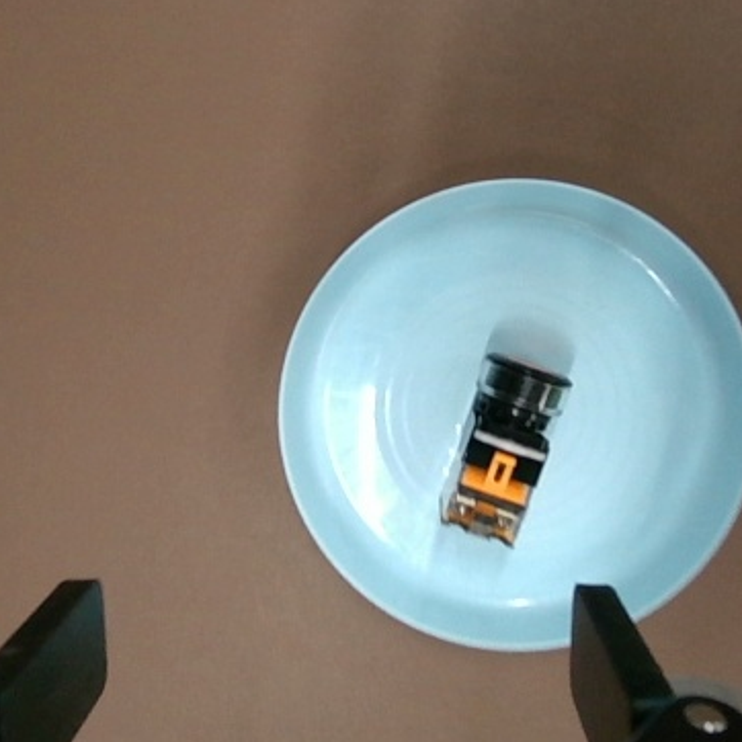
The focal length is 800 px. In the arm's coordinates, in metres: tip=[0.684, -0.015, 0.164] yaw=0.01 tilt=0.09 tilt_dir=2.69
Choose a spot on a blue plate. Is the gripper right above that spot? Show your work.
Blue plate: at (558, 277)
Going straight down, the gripper lands at: (398, 464)
Error right in the picture ≈ 0.065 m
Error up in the picture ≈ 0.074 m
Picture right, in the arm's axes = (cos(yaw), sin(yaw)) = (cos(0.01), sin(0.01)) = (1.000, 0.010)
Picture up, in the arm's axes = (-sin(yaw), cos(yaw)) = (-0.010, 1.000)
Move = error right · picture right + error up · picture up = 0.065 · (1.000, 0.010) + 0.074 · (-0.010, 1.000) = (0.064, 0.075) m
Target = tip + move = (0.684, -0.015) + (0.064, 0.075) = (0.748, 0.060) m
Length of the move = √(0.064² + 0.075²) = 0.099 m
Lined up (within 0.02 m)? 0.099 ≥ 0.02, so no
